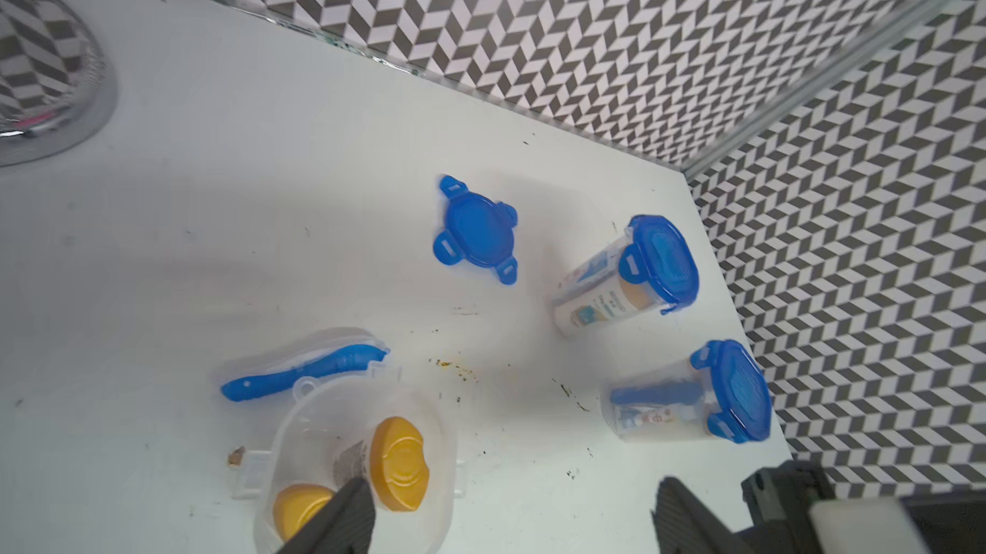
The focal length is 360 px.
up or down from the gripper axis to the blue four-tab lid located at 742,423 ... Down
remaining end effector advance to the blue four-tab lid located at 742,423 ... 160 millimeters
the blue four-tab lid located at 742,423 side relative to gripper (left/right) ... Right
